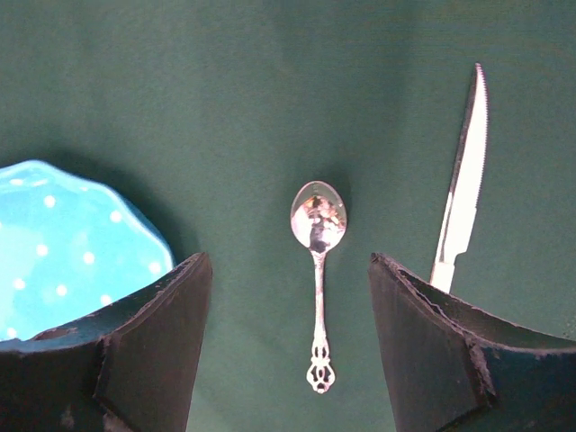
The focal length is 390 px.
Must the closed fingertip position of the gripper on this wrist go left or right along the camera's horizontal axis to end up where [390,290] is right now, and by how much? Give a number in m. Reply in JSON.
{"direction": "right", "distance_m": 0.030}

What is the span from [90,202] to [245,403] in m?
0.190

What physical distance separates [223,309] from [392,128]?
170mm

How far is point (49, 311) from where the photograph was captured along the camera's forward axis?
0.966 feet

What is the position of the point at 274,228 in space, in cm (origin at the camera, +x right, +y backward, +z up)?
(-0.9, -26.0, -0.8)

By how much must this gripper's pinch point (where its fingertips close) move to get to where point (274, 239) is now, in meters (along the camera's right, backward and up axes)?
(-0.010, -0.113, 0.001)

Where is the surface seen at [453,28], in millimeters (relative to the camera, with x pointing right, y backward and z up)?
(92, -215, 105)

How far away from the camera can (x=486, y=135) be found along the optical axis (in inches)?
8.98

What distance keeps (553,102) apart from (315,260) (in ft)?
0.556

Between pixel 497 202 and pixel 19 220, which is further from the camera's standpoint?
pixel 19 220

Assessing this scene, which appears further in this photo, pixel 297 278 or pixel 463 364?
pixel 297 278

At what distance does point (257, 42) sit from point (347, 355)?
0.718 feet

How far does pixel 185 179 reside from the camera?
0.259 m

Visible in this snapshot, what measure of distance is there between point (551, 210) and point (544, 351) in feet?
0.764

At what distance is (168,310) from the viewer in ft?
0.321

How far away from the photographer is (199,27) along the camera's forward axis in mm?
231

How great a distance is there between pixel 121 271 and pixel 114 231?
0.030 m

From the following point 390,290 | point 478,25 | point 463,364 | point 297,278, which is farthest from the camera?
point 297,278

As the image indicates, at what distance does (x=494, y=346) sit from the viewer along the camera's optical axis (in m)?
0.060

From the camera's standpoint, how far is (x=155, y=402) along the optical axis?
3.50 inches

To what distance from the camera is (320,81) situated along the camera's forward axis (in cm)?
23.2

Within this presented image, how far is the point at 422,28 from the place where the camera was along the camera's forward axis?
0.217 m

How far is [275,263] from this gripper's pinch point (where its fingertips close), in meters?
0.119

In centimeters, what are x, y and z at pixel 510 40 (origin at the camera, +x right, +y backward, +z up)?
(12.4, -21.3, 9.8)

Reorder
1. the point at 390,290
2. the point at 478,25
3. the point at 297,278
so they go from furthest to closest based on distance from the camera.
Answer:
the point at 297,278 > the point at 478,25 > the point at 390,290

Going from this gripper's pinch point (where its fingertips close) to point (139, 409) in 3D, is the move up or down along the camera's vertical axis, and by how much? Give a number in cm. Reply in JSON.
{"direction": "down", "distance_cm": 2.3}

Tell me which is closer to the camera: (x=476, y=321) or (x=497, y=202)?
(x=476, y=321)
